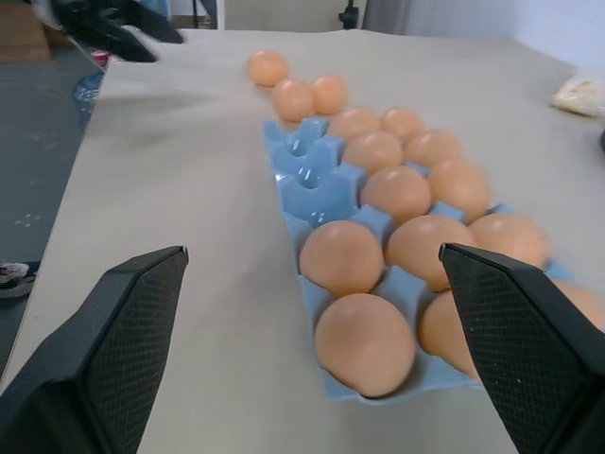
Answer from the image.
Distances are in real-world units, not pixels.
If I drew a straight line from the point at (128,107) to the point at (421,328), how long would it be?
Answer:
Approximately 35.2 cm
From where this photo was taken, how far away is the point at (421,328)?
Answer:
Approximately 16.6 cm
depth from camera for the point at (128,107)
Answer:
Approximately 37.7 cm
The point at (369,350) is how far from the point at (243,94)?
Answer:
Approximately 36.1 cm
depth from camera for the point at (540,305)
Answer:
Approximately 6.6 cm
